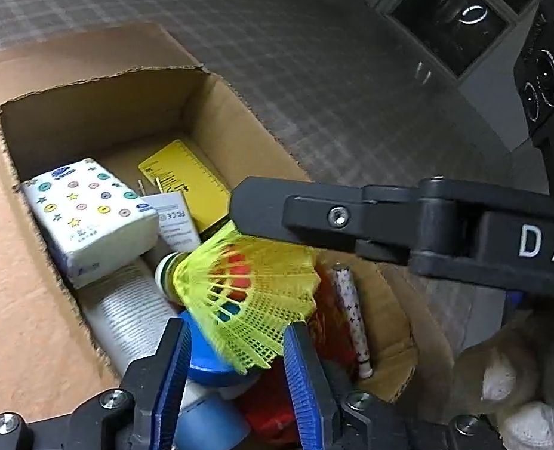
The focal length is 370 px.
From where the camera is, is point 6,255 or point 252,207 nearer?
point 252,207

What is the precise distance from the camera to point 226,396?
0.540 ft

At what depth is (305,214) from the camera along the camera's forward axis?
0.322 ft

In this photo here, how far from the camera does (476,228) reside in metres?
0.060

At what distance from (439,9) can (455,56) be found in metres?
0.189

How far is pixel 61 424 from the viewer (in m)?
0.067

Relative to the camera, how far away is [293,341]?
0.366 feet

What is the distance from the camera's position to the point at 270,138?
25.8 centimetres

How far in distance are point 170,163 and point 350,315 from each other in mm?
171

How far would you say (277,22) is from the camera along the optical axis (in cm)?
58.6

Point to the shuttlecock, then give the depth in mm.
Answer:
(254, 298), 163 mm

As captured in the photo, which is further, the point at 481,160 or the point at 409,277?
the point at 481,160

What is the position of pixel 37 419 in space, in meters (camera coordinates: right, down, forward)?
(-0.122, 0.102, 0.141)

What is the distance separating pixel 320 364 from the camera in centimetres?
9.8

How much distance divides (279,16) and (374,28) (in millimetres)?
516

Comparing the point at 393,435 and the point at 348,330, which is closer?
the point at 393,435

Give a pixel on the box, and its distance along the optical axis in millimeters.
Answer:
(104, 95), 212 millimeters

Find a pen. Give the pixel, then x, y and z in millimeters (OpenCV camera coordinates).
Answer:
(352, 316), at (51, 60, 235)

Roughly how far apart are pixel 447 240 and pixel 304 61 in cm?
53.7

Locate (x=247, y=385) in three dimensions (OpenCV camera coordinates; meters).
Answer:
(-0.013, 0.078, 0.165)
